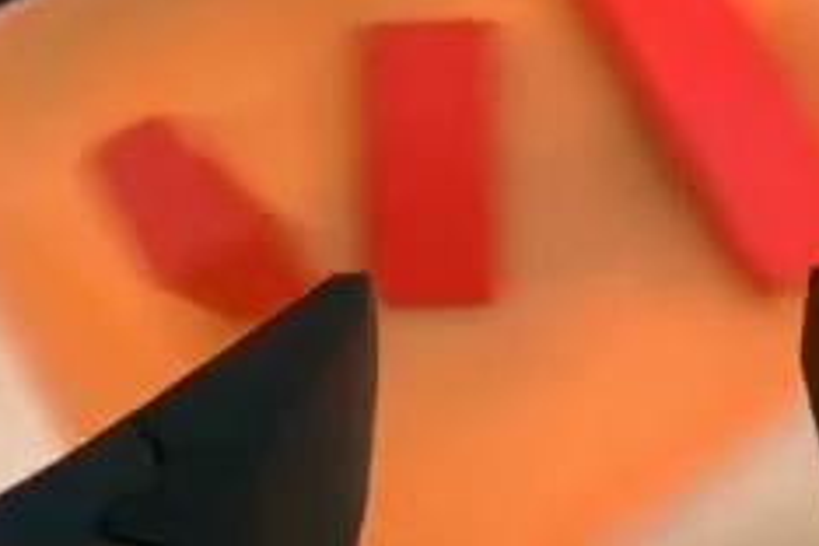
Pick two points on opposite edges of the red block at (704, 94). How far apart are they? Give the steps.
Real size ≈ 2.9 cm
Opposite edges: (654, 125), (768, 56)
Size in the image = √((768 - 654)² + (125 - 56)²) = 133 px
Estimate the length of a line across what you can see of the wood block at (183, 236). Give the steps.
Real size ≈ 1.9 cm
Opposite edges: (152, 270), (236, 181)
Size in the image = √((236 - 152)² + (270 - 181)²) = 122 px
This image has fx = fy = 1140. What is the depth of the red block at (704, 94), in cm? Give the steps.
Distance = focal length × real size / size in the image = 1140 × 2.9 / 133 = 24.9 cm
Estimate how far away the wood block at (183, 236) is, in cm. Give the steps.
Distance = focal length × real size / size in the image = 1140 × 1.9 / 122 = 17.8 cm
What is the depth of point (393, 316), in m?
0.242
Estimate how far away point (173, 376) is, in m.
0.237
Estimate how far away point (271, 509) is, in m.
0.072
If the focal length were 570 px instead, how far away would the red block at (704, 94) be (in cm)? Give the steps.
Distance = focal length × real size / size in the image = 570 × 2.9 / 133 = 12.4 cm
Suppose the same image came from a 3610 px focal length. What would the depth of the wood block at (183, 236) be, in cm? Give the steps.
Distance = focal length × real size / size in the image = 3610 × 1.9 / 122 = 56.2 cm
